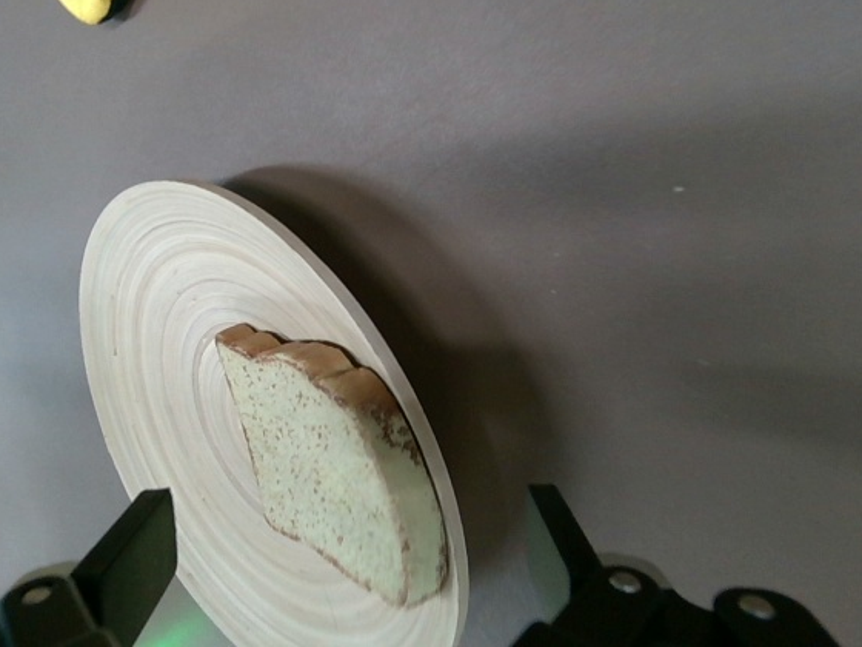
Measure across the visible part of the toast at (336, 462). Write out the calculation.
Real size ≈ 11.8 cm
Edge pixels: (296, 341), (382, 600)
Size in the image = √((382 - 296)² + (600 - 341)²) = 273 px
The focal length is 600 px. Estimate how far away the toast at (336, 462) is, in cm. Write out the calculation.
Depth = focal length · real size / size in the image = 600 · 11.8 / 273 = 25.9 cm
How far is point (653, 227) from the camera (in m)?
0.19
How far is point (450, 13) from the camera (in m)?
0.21
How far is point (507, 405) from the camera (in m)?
0.25
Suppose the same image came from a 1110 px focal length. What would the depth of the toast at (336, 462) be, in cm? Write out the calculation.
Depth = focal length · real size / size in the image = 1110 · 11.8 / 273 = 48.0 cm
